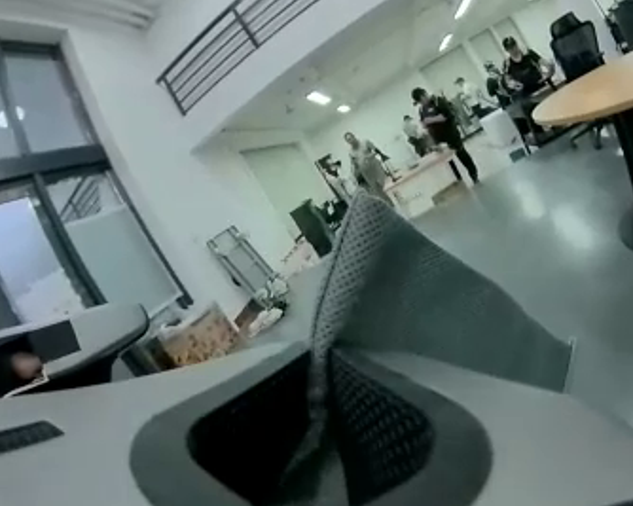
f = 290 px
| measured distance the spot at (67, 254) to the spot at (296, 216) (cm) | 350 |
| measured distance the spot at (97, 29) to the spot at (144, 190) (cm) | 254 |
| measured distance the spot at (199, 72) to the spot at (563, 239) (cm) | 432 |
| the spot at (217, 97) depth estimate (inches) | 130 |
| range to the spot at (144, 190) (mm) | 2826 |
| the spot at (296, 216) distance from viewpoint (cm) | 500 |
